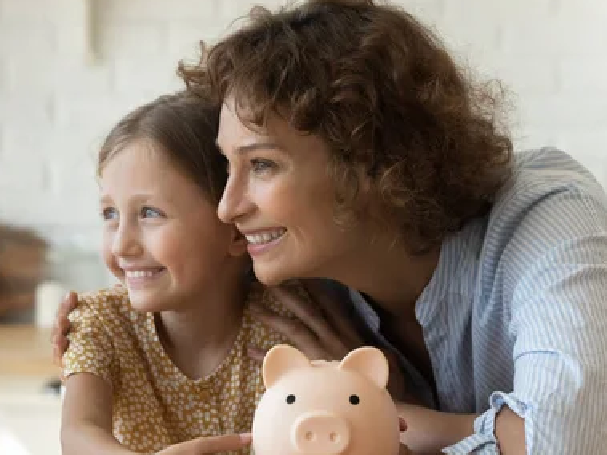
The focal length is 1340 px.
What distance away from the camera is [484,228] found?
1.46m

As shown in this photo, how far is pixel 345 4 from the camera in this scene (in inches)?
55.3

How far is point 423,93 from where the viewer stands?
1360 millimetres

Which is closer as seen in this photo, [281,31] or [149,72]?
[281,31]

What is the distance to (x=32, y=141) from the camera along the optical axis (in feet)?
11.3

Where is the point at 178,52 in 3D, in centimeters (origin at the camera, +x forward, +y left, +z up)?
(338, 32, 44)

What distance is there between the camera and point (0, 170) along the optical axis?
3433 millimetres

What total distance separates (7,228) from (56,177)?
18 centimetres

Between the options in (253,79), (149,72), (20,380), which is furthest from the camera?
(149,72)

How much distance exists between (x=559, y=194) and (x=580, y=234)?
0.26ft

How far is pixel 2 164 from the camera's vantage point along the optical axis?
343 centimetres

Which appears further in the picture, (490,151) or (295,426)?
(490,151)

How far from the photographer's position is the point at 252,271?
59.9 inches

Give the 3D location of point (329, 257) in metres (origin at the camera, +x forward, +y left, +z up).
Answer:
(1.37, -0.03, -0.03)

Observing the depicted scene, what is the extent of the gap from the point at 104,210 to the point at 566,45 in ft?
7.02

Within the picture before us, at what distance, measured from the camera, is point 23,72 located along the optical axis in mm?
3430

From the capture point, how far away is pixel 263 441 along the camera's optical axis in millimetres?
1104

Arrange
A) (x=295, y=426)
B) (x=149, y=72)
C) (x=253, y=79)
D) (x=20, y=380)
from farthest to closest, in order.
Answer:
1. (x=149, y=72)
2. (x=20, y=380)
3. (x=253, y=79)
4. (x=295, y=426)

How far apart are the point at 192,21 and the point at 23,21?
1.46ft

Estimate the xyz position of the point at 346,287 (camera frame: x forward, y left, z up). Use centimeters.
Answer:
(163, -5, -7)

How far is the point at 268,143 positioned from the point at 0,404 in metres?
1.75

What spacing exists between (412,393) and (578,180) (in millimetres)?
334

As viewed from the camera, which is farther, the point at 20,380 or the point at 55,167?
the point at 55,167
